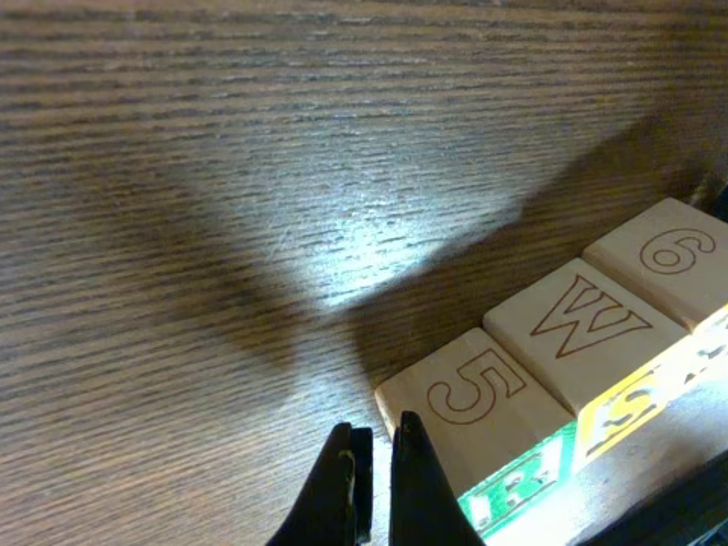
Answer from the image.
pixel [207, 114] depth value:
63 mm
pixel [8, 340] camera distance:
67 mm
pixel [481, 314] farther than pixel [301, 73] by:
50 mm
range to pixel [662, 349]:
101 mm
